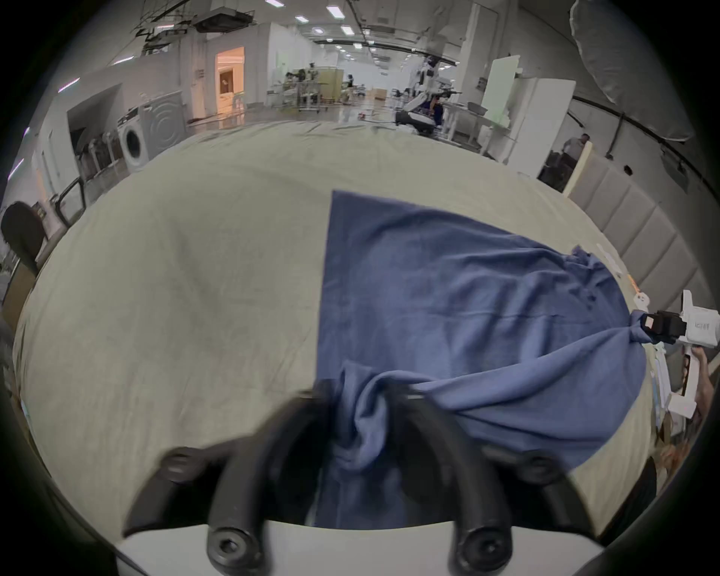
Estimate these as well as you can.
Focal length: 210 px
### Tell me the distance from the camera to pixel column 290, row 256.
Around 17.5 centimeters.

### Is pixel column 350, row 216 further away from the camera than pixel column 275, row 132? Return a boolean.
False

### farther from camera: pixel column 215, row 215 or pixel column 225, row 166?
Pixel column 225, row 166 is farther.

### What's the z-distance of pixel column 374, row 178 from the camera?
Roughly 29.7 centimeters from the viewpoint.

### How far does the camera sit from pixel column 480, row 201?
Maybe 31.5 centimeters.

### How far are pixel column 215, row 215 and pixel column 374, row 178 from each other?
Just about 22.8 centimeters.

